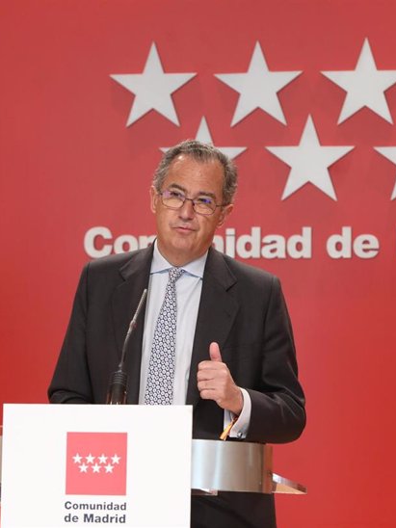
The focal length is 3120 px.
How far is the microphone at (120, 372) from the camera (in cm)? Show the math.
Opposite edges: (144, 289), (120, 404)
True size parallel to the image plane ≈ 22.2 cm
Apparent size = √((144 − 120)² + (404 − 289)²) = 117 px
Distance from the camera = focal length × true size ÷ apparent size = 3120 × 22.2 ÷ 117 = 592.0 cm
